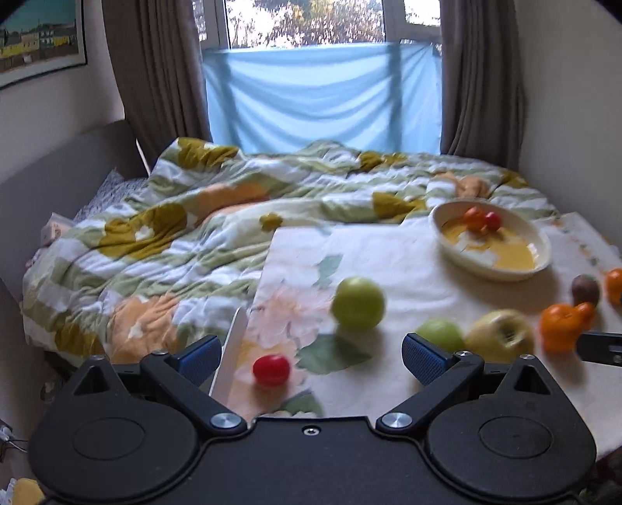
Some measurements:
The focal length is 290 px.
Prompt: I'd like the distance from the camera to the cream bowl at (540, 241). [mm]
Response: I'd estimate 333 mm.

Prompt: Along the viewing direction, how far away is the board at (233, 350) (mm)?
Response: It's about 252 mm away.

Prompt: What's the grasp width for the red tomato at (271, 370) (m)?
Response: 0.03 m

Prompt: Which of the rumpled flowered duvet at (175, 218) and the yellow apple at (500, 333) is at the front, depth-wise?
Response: Looks like the yellow apple.

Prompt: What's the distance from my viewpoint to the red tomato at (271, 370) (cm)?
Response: Around 24 cm.

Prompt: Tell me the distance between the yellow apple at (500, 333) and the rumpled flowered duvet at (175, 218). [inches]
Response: About 36 in apart.

